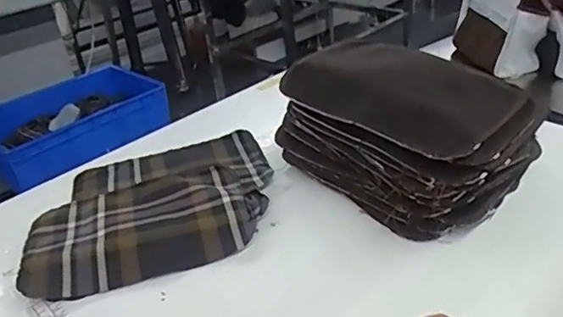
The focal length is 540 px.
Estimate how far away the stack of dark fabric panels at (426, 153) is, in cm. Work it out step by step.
Edge pixels: (274, 140), (537, 140)
Actual size: about 23.7 cm
Size in pixels = 537 - 274 = 263 px
Distance from the camera = focal length * actual size / size in pixels = 540 * 23.7 / 263 = 48.7 cm
